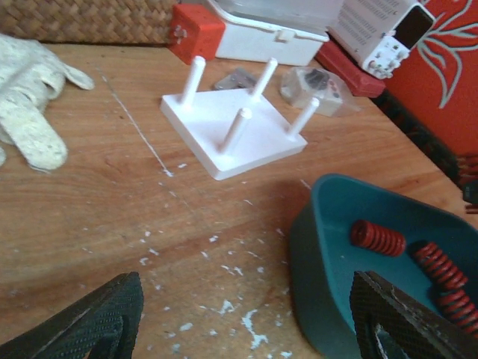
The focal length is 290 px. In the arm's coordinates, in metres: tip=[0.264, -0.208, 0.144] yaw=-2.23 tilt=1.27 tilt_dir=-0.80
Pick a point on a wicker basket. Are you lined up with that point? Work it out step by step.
Wicker basket: pixel (85, 22)
Going straight down, the gripper lands: below the picture
Error right in the picture: about -0.163 m
Error up in the picture: about 0.311 m
Picture right, in the arm's axes = (cos(yaw), sin(yaw)) = (cos(-2.23), sin(-2.23)) = (-0.612, -0.790)
Picture up, in the arm's axes = (-sin(yaw), cos(yaw)) = (0.790, -0.612)
Move = error right * picture right + error up * picture up = -0.163 * (-0.612, -0.790) + 0.311 * (0.790, -0.612) = (0.345, -0.062) m
Goal = tip + move = (0.264, -0.208) + (0.345, -0.062) = (0.609, -0.270) m
Length of the move = sqrt(0.345^2 + (-0.062)^2) = 0.351 m
Lined up (within 0.02 m)? 0.351 >= 0.02, so no
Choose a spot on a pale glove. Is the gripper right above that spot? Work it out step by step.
Pale glove: pixel (33, 74)
Going straight down, the gripper lands: below the picture
Error right in the picture: about -0.161 m
Error up in the picture: about 0.194 m
Picture right, in the arm's axes = (cos(yaw), sin(yaw)) = (cos(-2.23), sin(-2.23)) = (-0.612, -0.790)
Picture up, in the arm's axes = (-sin(yaw), cos(yaw)) = (0.790, -0.612)
Move = error right * picture right + error up * picture up = -0.161 * (-0.612, -0.790) + 0.194 * (0.790, -0.612) = (0.252, 0.008) m
Goal = tip + move = (0.264, -0.208) + (0.252, 0.008) = (0.516, -0.200) m
Length of the move = sqrt(0.252^2 + 0.008^2) = 0.252 m
Lined up (within 0.02 m)? 0.252 >= 0.02, so no
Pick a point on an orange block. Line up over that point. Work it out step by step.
Orange block: pixel (196, 29)
Going straight down, the gripper lands: below the picture
Error right in the picture: about -0.047 m
Error up in the picture: about 0.376 m
Picture right, in the arm's axes = (cos(yaw), sin(yaw)) = (cos(-2.23), sin(-2.23)) = (-0.612, -0.790)
Picture up, in the arm's axes = (-sin(yaw), cos(yaw)) = (0.790, -0.612)
Move = error right * picture right + error up * picture up = -0.047 * (-0.612, -0.790) + 0.376 * (0.790, -0.612) = (0.326, -0.193) m
Goal = tip + move = (0.264, -0.208) + (0.326, -0.193) = (0.590, -0.401) m
Length of the move = sqrt(0.326^2 + (-0.193)^2) = 0.379 m
Already lined up (within 0.02 m)? 0.379 >= 0.02, so no
